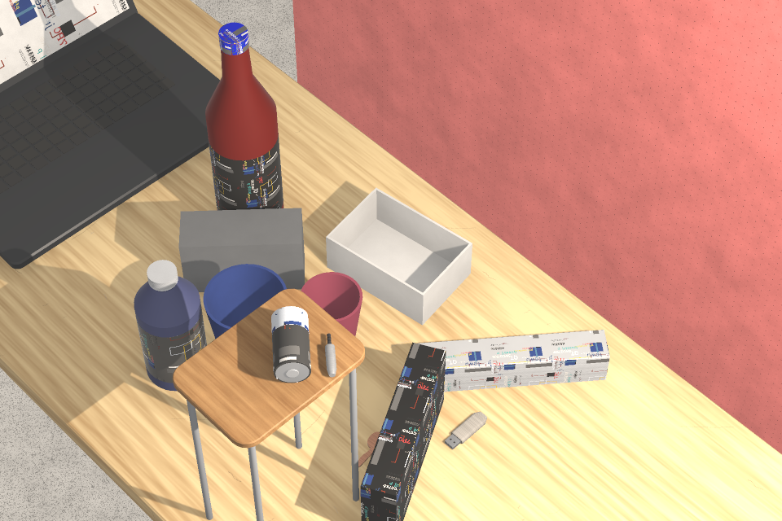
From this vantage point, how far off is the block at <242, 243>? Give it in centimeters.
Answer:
Its depth is about 179 cm.
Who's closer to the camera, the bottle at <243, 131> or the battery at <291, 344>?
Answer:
Closer: the battery
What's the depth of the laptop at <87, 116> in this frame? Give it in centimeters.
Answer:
It's roughly 200 cm from the lens.
